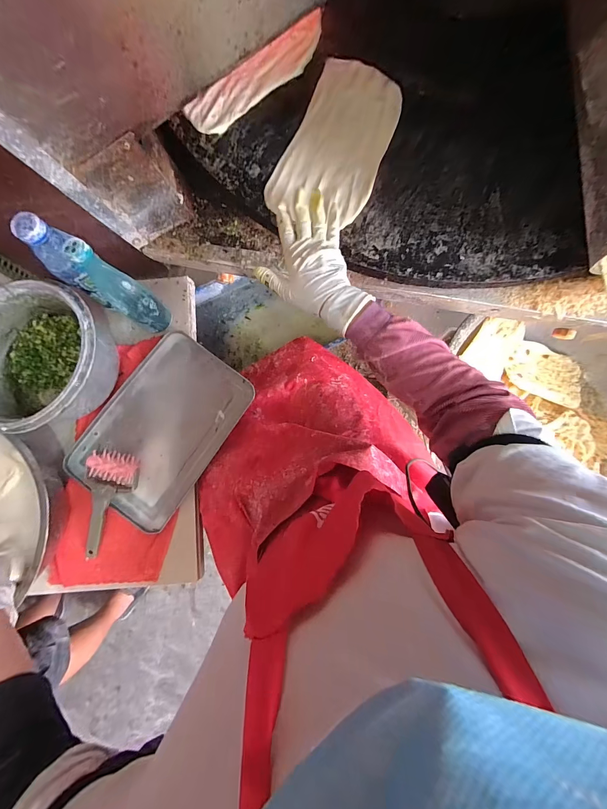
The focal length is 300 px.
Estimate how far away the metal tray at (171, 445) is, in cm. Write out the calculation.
Edge pixels: (220, 360), (110, 506)
Actual span across the view ~ 34.9 cm
Apparent span = sqrt((220 - 110)**2 + (506 - 360)**2) = 183 px
Depth = focal length * actual span / apparent span = 300 * 34.9 / 183 = 57.2 cm
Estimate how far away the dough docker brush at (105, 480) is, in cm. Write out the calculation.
Edge pixels: (95, 450), (95, 557)
Actual span across the view ~ 19.5 cm
Apparent span = 557 - 450 = 107 px
Depth = focal length * actual span / apparent span = 300 * 19.5 / 107 = 54.7 cm
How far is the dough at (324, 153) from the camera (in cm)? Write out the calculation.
Edge pixels: (353, 60), (277, 214)
Actual span across the view ~ 25.9 cm
Apparent span = sqrt((353 - 277)**2 + (214 - 60)**2) = 172 px
Depth = focal length * actual span / apparent span = 300 * 25.9 / 172 = 45.2 cm
